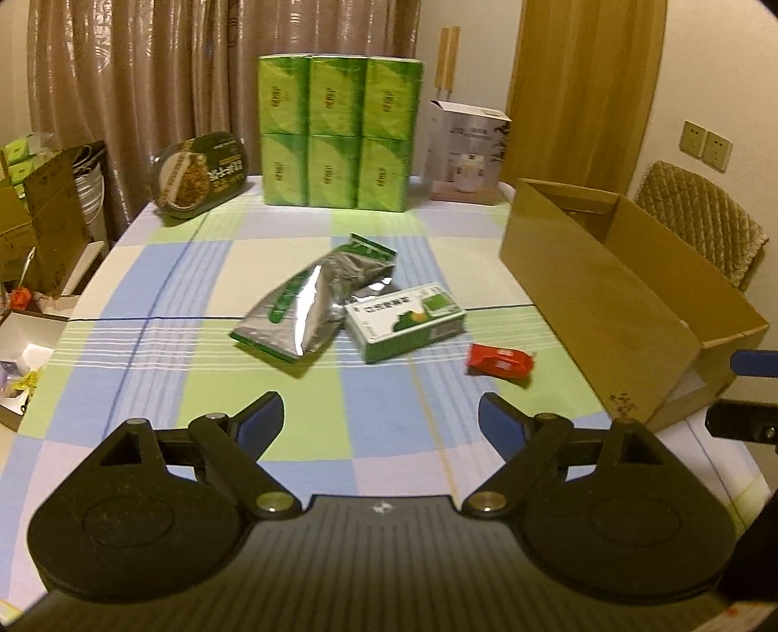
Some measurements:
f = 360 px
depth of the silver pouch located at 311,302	33.8 centimeters
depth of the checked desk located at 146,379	28.6 centimeters
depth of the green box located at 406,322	34.5 centimeters
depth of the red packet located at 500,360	32.4 centimeters
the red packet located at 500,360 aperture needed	2.9 centimeters
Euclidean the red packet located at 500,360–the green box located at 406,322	9.5 centimeters
